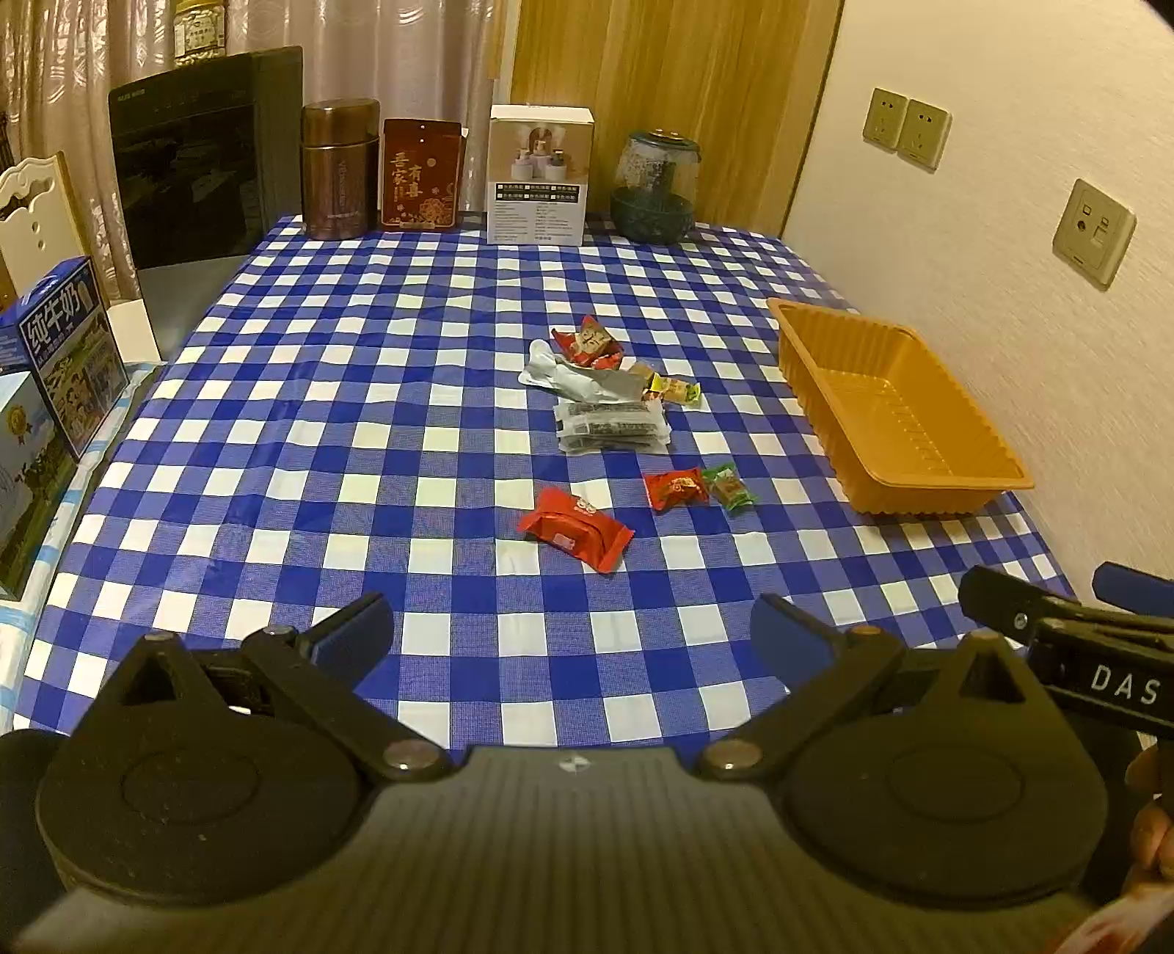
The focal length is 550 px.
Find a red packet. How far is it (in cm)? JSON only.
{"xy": [577, 529], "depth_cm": 34.0}
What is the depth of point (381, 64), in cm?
119.7
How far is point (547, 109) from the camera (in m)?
0.623
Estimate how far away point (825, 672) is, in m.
0.076
